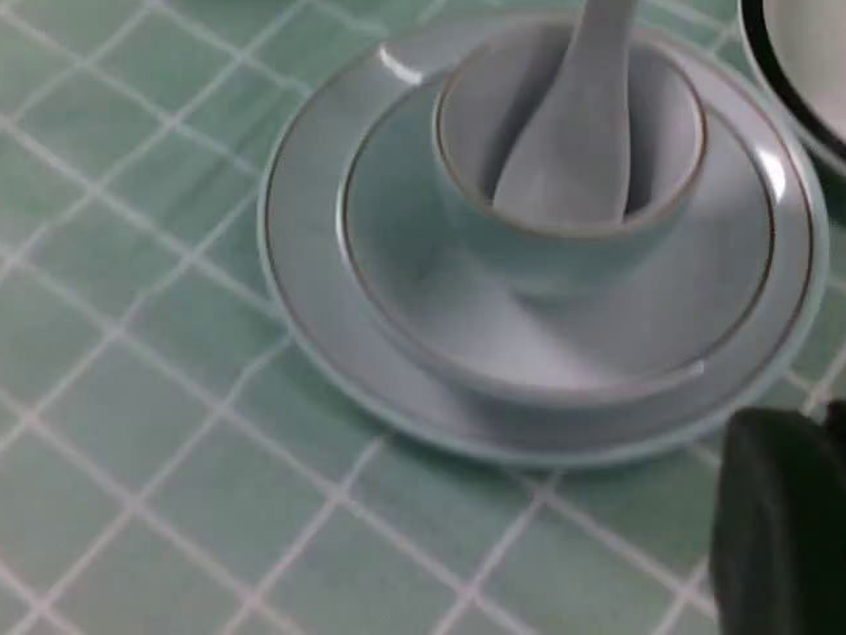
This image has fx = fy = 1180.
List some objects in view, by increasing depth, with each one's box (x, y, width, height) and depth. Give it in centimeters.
light blue bowl: [432, 22, 276, 276]; 33.6 cm
light blue plate: [343, 80, 461, 328]; 36.3 cm
light blue plate: [260, 13, 568, 455]; 37.6 cm

